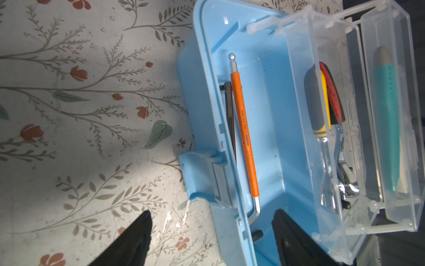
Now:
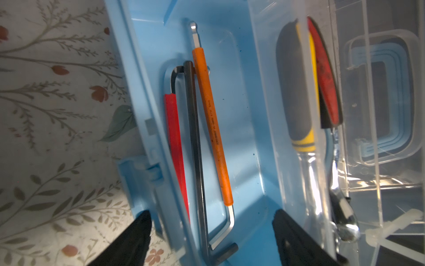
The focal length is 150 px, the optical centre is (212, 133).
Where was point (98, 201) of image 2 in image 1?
[141, 195]
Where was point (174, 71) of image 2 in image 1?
moved
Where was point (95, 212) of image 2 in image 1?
[140, 203]
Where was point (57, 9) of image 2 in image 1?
[116, 53]
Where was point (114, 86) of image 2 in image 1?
[152, 106]
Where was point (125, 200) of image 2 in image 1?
[161, 194]
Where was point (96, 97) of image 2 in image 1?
[140, 115]
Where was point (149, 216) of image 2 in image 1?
on the gripper
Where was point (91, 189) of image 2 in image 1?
[137, 185]
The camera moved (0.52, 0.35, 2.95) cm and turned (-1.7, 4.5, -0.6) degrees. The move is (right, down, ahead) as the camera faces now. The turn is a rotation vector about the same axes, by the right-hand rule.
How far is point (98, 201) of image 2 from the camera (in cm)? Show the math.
In image 1: (141, 195)
Lens distortion: small
Without the rotation = (141, 195) rotated by (1.7, -4.5, 0.6) degrees = (126, 191)
Disparity in x = 126 − 98 = 28 px
Pixels from centre = 126 − 212 = -86 px
Depth = (focal length × move right − pixels from centre × move ahead) ÷ disparity = (150 × 0.52 − (-86) × 2.95) ÷ 28 = (78 − (-253.7)) ÷ 28 = 331.7 ÷ 28 = 11.8 cm
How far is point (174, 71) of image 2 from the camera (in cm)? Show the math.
In image 1: it moved, so can't triangulate
Depth ≈ 13.9 cm
